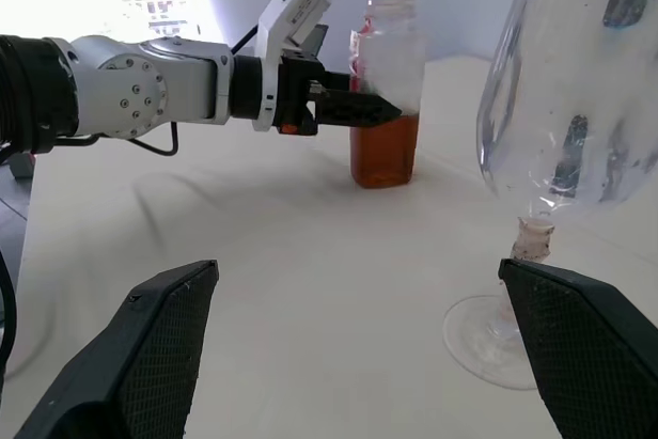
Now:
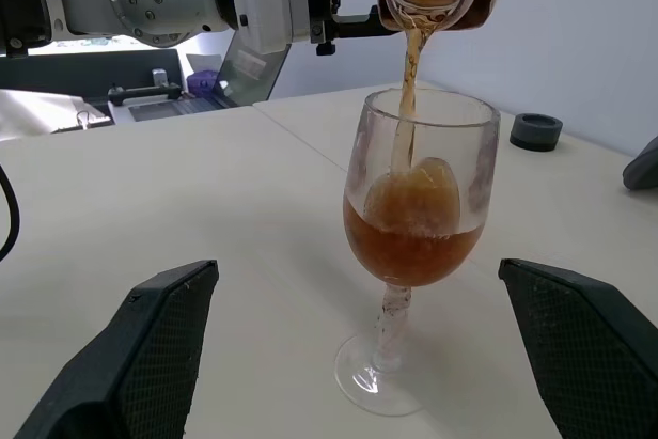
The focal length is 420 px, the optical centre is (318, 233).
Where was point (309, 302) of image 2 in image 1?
[398, 270]
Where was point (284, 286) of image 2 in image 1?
[366, 254]
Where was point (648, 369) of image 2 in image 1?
on the gripper
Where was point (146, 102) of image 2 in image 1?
hidden
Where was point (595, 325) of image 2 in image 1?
on the gripper
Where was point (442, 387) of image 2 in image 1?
hidden
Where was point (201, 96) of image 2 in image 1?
hidden
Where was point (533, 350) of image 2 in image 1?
on the gripper
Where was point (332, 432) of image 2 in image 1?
[456, 408]
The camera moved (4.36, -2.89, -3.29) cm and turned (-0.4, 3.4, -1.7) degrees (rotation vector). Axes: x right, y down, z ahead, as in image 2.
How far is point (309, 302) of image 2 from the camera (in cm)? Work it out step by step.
Match in image 1: (398, 270)
Lens distortion: small
Corrected for the turn = (398, 270) rotated by (0.4, -3.4, 1.7) degrees = (371, 269)
Parallax in x = 371 − 309 = 62 px
Pixels from centre = 371 − 318 = 53 px
Depth = (focal length × move right − pixels from centre × move ahead) ÷ parallax = (420 × 4.36 − 53 × (-3.29)) ÷ 62 = (1831.2 − (-174.37)) ÷ 62 = 2005.57 ÷ 62 = 32.3 cm
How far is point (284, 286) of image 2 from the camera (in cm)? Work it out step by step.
Match in image 1: (366, 254)
Lens distortion: small
Corrected for the turn = (366, 254) rotated by (0.4, -3.4, 1.7) degrees = (340, 252)
Parallax in x = 340 − 284 = 56 px
Pixels from centre = 340 − 318 = 22 px
Depth = (focal length × move right − pixels from centre × move ahead) ÷ parallax = (420 × 4.36 − 22 × (-3.29)) ÷ 56 = (1831.2 − (-72.38)) ÷ 56 = 1903.58 ÷ 56 = 34.0 cm
